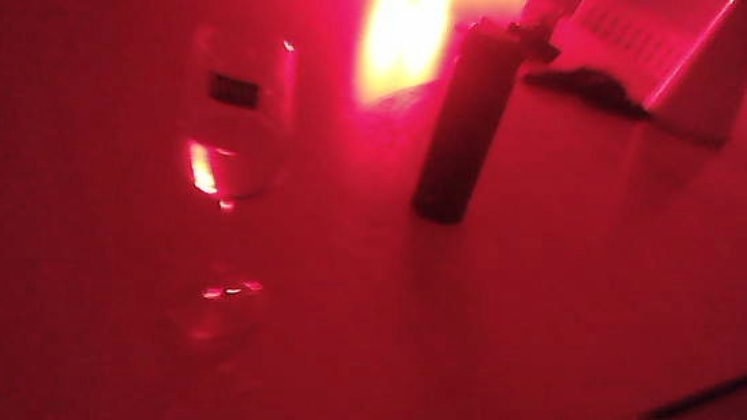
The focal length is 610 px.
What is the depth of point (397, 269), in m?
0.598
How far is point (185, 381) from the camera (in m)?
0.439
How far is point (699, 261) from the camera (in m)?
0.756
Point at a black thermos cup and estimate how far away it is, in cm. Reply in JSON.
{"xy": [491, 53], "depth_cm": 56.5}
